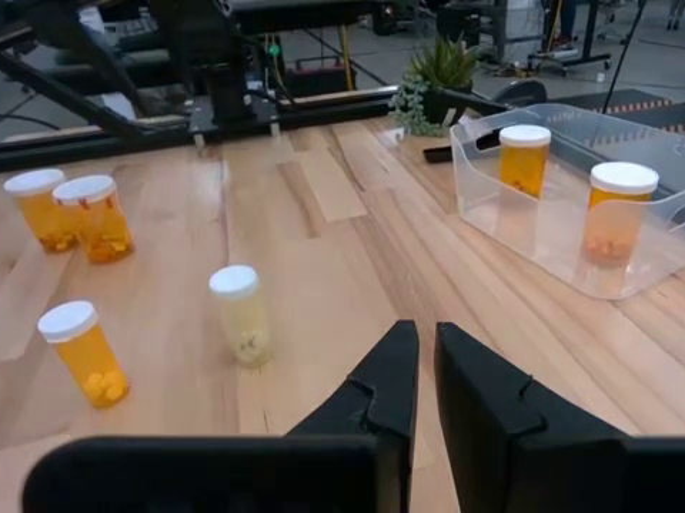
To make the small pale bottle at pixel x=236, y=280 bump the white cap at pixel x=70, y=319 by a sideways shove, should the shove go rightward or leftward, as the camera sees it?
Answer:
Leftward
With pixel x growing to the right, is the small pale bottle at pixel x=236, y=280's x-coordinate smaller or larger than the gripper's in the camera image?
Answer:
Smaller
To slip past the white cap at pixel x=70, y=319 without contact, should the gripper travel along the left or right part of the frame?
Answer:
Right
